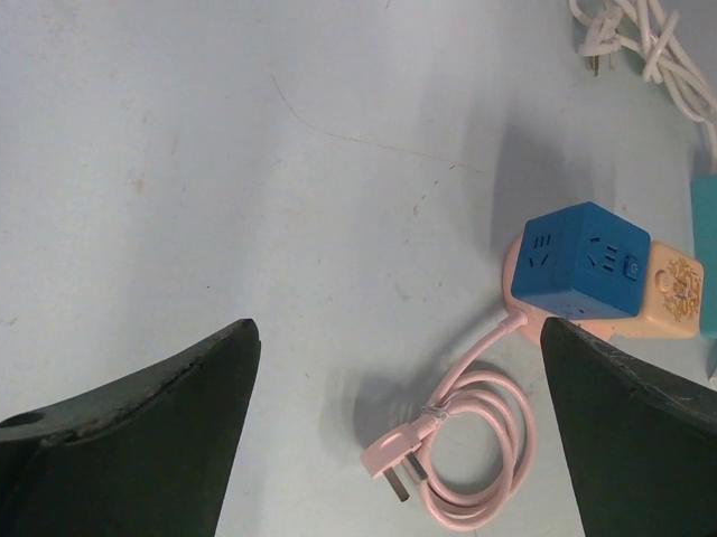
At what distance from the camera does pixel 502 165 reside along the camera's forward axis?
0.369 m

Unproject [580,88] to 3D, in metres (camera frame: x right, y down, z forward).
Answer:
(0.197, -0.160, 0.408)

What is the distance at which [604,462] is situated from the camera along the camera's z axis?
97 millimetres

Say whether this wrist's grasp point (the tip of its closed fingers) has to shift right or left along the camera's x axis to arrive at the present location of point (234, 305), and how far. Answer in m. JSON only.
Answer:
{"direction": "left", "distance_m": 0.085}

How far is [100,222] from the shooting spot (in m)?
0.275

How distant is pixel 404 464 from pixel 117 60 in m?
0.291

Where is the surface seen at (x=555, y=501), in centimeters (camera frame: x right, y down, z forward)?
(15.0, 17.9, 35.2)

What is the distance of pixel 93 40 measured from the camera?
11.17 inches

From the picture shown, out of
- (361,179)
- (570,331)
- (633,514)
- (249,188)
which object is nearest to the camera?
(633,514)

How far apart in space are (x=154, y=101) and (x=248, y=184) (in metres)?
0.069

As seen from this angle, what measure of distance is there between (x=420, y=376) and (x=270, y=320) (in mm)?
108

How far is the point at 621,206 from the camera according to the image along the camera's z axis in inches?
16.13

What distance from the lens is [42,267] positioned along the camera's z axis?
264mm

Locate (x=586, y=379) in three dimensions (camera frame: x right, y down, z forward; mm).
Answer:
(53, 26, 106)

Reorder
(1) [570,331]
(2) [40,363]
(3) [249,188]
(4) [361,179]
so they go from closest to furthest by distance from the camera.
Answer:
(1) [570,331] < (2) [40,363] < (3) [249,188] < (4) [361,179]

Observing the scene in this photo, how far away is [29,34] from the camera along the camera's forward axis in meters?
0.274

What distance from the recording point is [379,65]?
34.3 cm

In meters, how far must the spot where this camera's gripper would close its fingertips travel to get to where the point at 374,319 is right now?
0.172

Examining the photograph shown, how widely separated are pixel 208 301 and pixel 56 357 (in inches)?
3.06

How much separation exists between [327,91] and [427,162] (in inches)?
3.34

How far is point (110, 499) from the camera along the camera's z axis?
0.079 meters

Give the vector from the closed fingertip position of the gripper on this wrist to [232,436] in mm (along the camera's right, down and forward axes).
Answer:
(-46, 26, -19)

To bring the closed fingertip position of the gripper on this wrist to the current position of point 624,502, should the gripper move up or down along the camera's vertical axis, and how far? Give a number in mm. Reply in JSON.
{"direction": "down", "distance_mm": 28}

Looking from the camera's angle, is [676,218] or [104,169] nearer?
[104,169]

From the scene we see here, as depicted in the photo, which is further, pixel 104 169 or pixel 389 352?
pixel 389 352

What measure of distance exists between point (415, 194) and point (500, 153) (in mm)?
86
